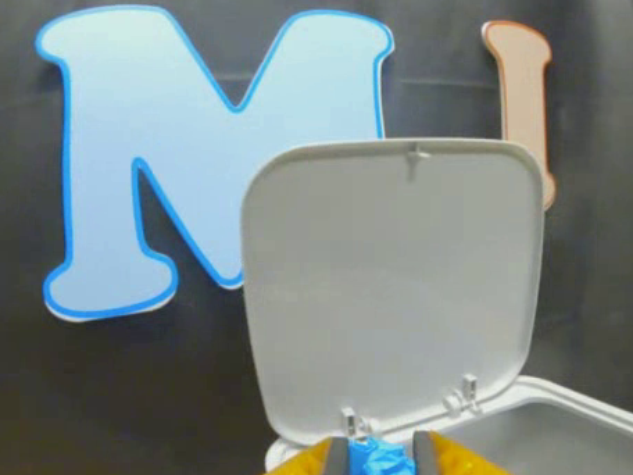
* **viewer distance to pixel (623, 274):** 663 mm
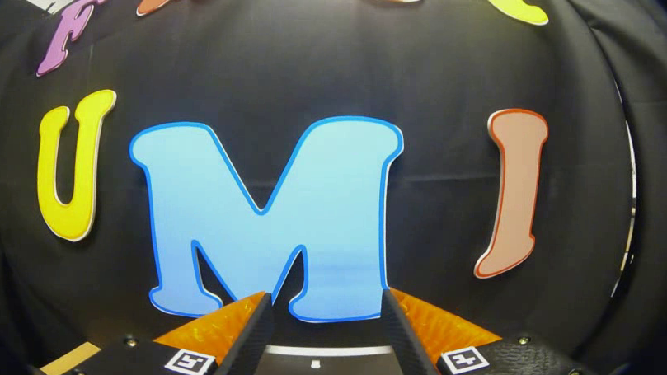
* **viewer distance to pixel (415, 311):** 113 mm
